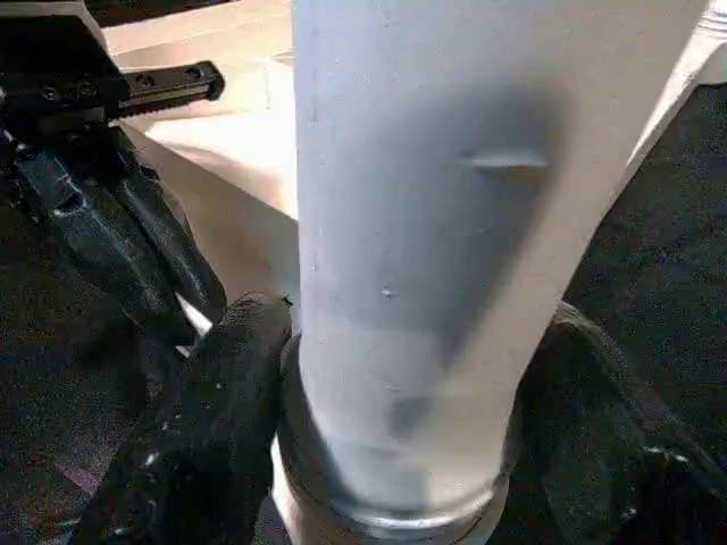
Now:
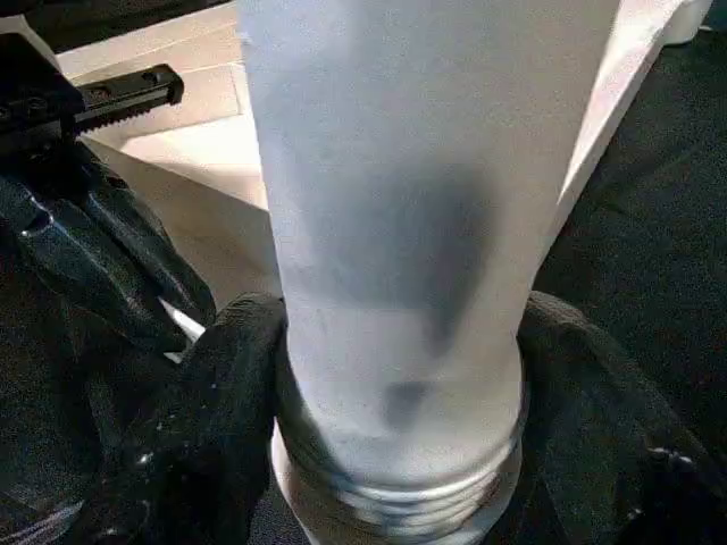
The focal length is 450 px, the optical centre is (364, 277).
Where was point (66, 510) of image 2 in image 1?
hidden
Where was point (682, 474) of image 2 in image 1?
on the gripper
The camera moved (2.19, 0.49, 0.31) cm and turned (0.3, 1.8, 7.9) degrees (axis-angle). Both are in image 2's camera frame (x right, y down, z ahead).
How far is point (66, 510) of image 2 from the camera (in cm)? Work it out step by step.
Same point in image 1: hidden, so can't triangulate
Depth ≈ 15.7 cm
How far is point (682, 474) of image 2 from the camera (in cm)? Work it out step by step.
Same point in image 1: it moves with the camera, so can't triangulate
Depth ≈ 5.3 cm
